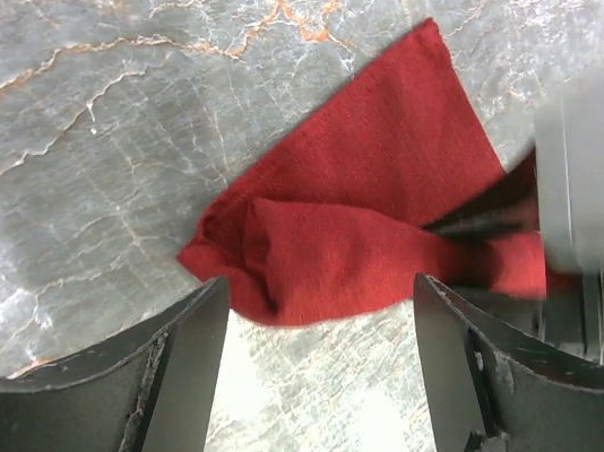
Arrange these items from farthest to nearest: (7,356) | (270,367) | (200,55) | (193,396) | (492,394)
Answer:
(270,367), (200,55), (7,356), (193,396), (492,394)

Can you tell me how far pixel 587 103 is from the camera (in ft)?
0.301

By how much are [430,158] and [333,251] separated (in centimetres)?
12.2

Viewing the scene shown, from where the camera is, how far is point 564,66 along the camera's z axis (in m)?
0.345

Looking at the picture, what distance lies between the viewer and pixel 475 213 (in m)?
0.196

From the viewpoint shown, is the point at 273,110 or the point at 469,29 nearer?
the point at 273,110

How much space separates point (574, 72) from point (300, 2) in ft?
0.860

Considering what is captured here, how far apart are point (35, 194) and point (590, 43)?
0.422m

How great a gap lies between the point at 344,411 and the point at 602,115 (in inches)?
8.21

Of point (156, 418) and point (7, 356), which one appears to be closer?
point (156, 418)

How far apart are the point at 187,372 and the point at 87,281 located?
93 mm

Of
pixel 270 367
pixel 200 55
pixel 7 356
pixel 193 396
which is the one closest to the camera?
pixel 193 396

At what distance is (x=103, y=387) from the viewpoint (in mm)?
67

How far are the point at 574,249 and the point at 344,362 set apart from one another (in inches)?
6.72

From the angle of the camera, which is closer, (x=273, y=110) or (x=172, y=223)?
(x=172, y=223)

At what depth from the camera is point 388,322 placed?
26.1cm

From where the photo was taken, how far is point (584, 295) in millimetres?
133

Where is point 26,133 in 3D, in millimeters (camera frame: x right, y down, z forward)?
(-99, -33, 165)

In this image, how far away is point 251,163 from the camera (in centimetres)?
21.0

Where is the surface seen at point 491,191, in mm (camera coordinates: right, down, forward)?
(81, -15, 185)

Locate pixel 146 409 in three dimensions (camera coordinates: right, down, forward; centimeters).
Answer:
(-2.9, 3.4, 8.2)

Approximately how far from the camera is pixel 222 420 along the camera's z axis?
0.210m

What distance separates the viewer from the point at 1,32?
0.159m
